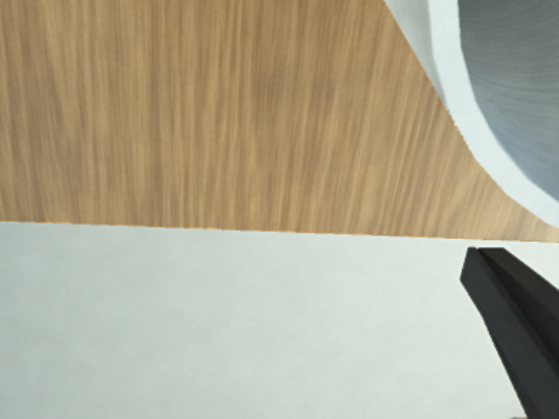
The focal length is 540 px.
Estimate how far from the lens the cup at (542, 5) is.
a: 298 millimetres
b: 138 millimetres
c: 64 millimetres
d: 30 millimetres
b
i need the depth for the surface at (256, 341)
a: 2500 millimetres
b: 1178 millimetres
b
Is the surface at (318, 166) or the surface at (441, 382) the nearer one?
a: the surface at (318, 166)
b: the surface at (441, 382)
a
